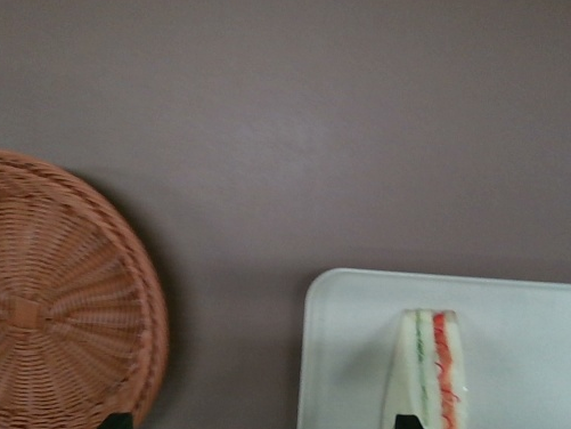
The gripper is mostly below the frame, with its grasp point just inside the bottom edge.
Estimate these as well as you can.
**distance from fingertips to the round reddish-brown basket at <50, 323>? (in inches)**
13.5

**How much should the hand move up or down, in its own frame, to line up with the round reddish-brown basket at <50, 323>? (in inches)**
down: 1.3

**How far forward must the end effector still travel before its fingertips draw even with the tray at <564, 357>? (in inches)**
9.7

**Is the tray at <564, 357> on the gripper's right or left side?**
right

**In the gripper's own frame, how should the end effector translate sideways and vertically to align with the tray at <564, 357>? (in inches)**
right: 10.5, down: 2.6

